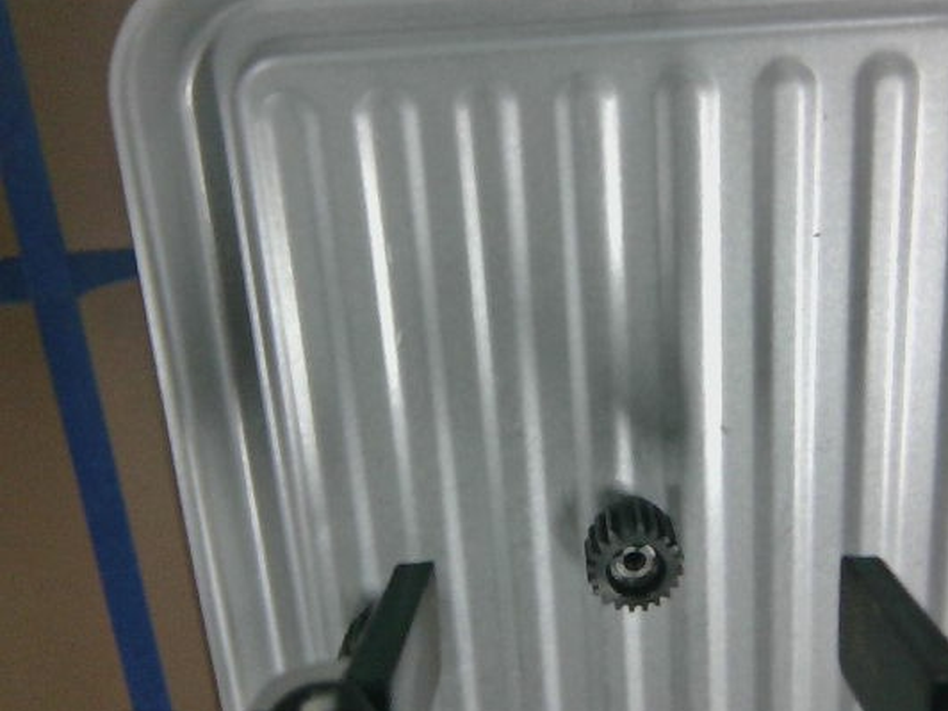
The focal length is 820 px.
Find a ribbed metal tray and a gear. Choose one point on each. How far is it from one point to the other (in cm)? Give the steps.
Ribbed metal tray: pixel (726, 214), depth ≈ 17.1 cm
Gear: pixel (635, 556), depth ≈ 18.4 cm
Difference in the image plane ≈ 7.7 cm
Depth difference = 18.4 − 17.1 = 1.3 cm
Straight-line distance = √(difference in the image plane² + depth difference²) = √(7.7² + 1.3²) = 7.8 cm
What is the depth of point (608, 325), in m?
0.177
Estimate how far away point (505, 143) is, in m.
0.168
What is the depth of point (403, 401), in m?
0.182
